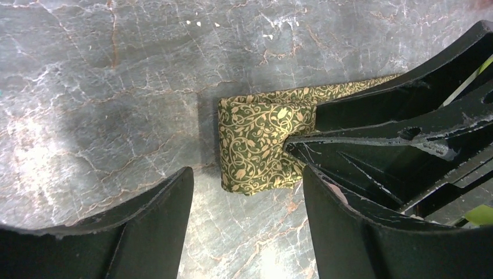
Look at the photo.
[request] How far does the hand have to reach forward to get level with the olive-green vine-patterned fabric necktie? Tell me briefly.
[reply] The olive-green vine-patterned fabric necktie is 3.3 cm ahead.
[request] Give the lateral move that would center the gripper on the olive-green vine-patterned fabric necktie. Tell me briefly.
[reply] 1.0 cm right, roughly.
